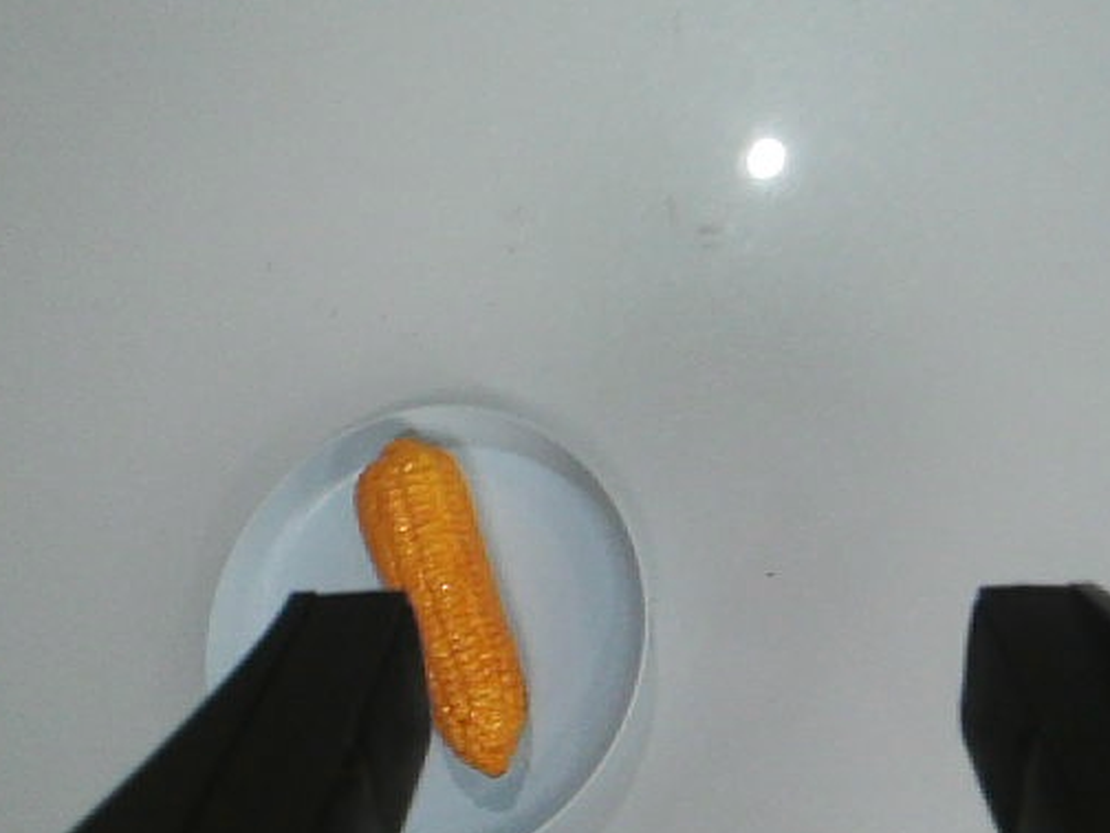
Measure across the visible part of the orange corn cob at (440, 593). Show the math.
Actual size ≈ 13.5 cm
Opposite edges: (394, 442), (496, 775)
Size in pixels = √((496 - 394)² + (775 - 442)²) = 348 px
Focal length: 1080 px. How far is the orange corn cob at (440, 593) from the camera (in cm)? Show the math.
Distance from the camera = focal length × actual size / size in pixels = 1080 × 13.5 / 348 = 41.9 cm
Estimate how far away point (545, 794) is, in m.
0.433
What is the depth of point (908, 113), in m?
0.496
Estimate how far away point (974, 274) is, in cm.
47.2
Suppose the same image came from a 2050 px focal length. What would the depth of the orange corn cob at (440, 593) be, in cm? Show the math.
Distance from the camera = focal length × actual size / size in pixels = 2050 × 13.5 / 348 = 79.5 cm
